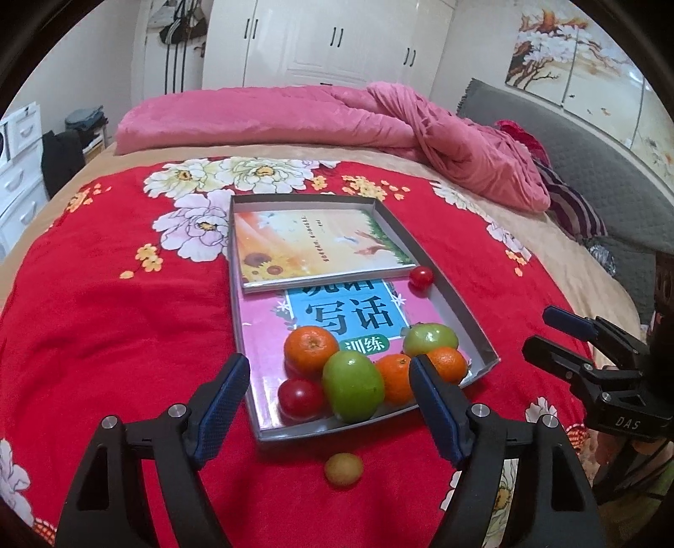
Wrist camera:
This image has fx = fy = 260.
At what distance from the camera does the spot at <273, 118> appear?
A. 38 inches
B. 23 inches

B.

Does the spot at <279, 380> appear closer to the camera than the spot at <306, 139> in this picture?
A. Yes
B. No

A.

How far is the spot at <351, 487> from where the picture was taken?
A. 4 inches
B. 2 inches
C. 6 inches

C.

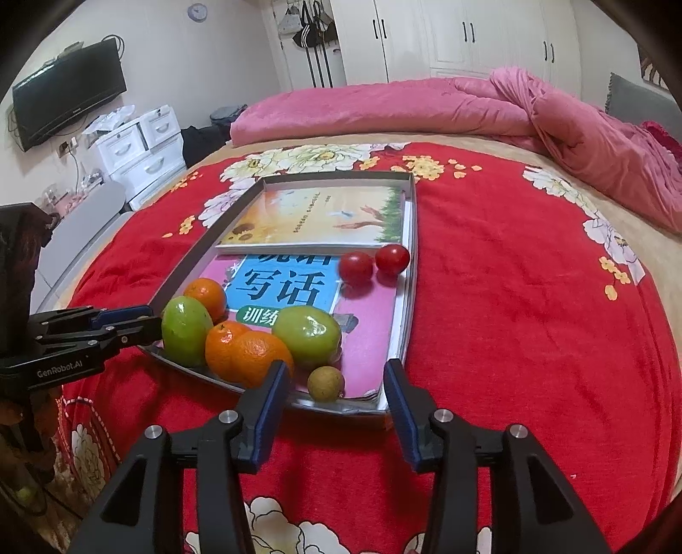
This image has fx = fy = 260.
At what distance from the camera does the spot at <336, 295> appear?
A. 9 inches
B. 4 inches
C. 2 inches
D. 1 inch

A.

Does the spot at <395, 411> appear closer to the camera than the spot at <267, 196> in this picture?
A. No
B. Yes

B.

How far is the spot at <181, 396> from where the picture was taken?
A. 7 inches
B. 26 inches
C. 13 inches
D. 3 inches

A.

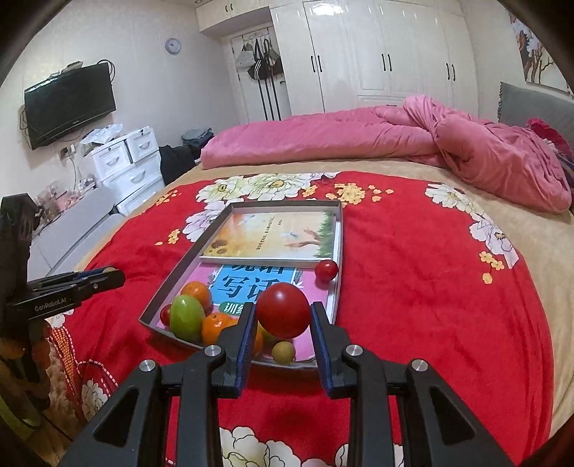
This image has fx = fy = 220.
At what distance from the camera does the spot at <103, 244> appear?
A. 37 inches
B. 19 inches
C. 9 inches

B.

Does the spot at <253, 420> appear closer to the camera than the spot at <305, 212> in this picture?
A. No
B. Yes

B.

How far is the spot at <398, 138> from where the picture was taken?
A. 23 inches
B. 14 inches

A.

